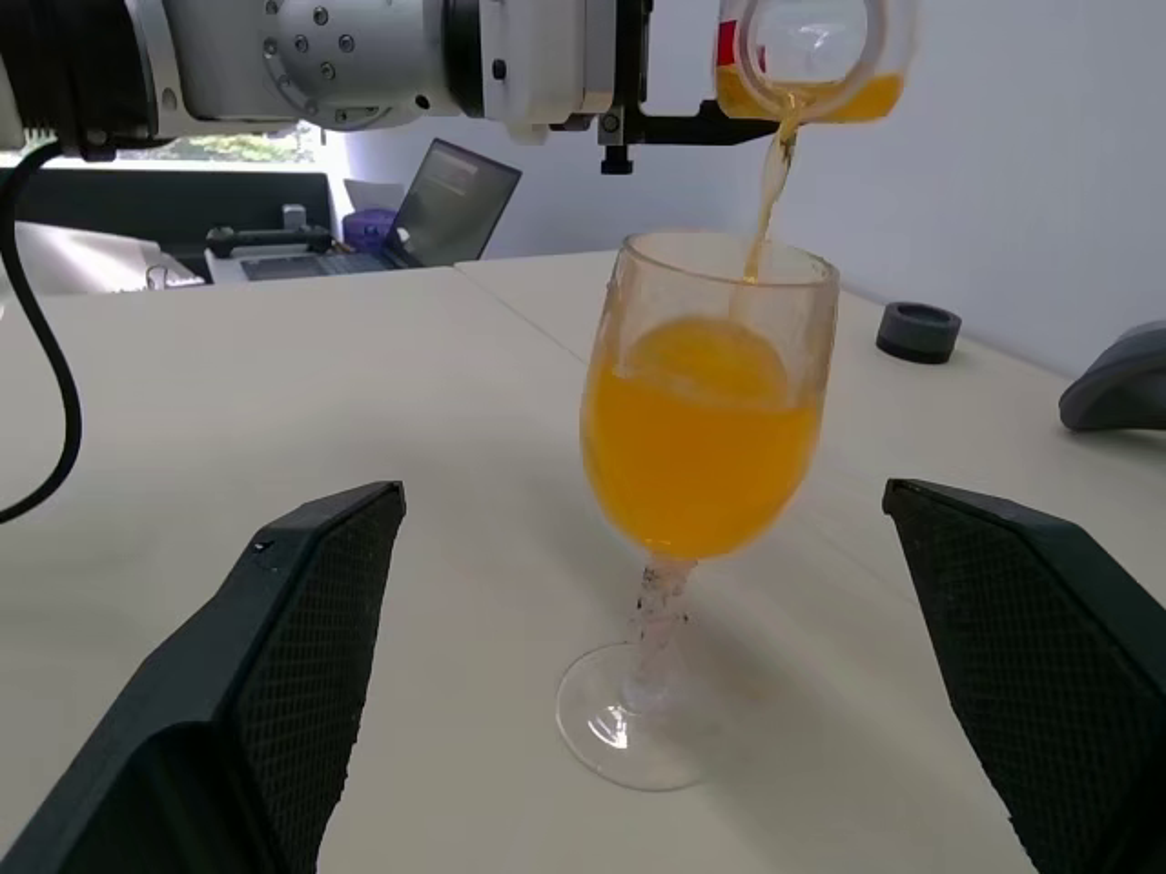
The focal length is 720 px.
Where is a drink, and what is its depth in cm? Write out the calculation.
Pixel: (698, 428)
Endpoints: (583, 424), (811, 452)
Size in pixels = √((811 − 583)² + (452 − 424)²) = 230 px
True size ≈ 6.2 cm
Depth = focal length × true size ÷ size in pixels = 720 × 6.2 ÷ 230 = 19.4 cm
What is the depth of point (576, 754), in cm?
25.1
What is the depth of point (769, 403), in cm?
17.8
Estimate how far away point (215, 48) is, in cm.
23.4
